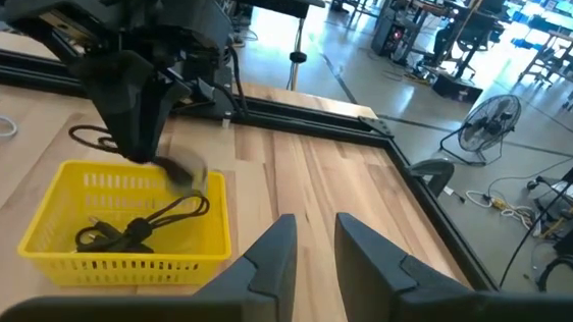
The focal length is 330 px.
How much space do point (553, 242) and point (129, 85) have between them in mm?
2675

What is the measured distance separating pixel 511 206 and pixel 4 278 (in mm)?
2813

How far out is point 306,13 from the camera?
103.7 centimetres

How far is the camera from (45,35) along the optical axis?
9.13 inches

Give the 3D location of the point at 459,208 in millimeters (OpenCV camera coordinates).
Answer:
(1139, 313, 2165)

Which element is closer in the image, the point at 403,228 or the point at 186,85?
the point at 186,85

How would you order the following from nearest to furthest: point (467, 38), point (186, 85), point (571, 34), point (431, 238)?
point (186, 85), point (431, 238), point (467, 38), point (571, 34)

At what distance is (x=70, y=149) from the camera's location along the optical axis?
0.406 m

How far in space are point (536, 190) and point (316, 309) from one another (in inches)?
121.18

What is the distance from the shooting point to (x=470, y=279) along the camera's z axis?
1.356 ft

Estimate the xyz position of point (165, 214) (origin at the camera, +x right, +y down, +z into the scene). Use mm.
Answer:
(-126, 56, 345)

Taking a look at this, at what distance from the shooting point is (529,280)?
5.782ft

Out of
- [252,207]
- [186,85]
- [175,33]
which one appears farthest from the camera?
[252,207]

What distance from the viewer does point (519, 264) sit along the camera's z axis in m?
1.857

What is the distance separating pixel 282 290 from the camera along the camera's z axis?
0.064 metres

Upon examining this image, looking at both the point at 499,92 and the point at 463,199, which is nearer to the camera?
the point at 463,199

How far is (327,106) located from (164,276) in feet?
1.730

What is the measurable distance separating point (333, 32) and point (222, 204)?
5461 millimetres

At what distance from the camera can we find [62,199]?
298 mm

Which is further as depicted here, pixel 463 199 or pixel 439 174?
pixel 463 199

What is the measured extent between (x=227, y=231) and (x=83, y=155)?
236 mm

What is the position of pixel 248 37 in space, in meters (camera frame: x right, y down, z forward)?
(-0.456, -1.477, 3.991)

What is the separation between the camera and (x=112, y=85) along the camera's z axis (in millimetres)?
253
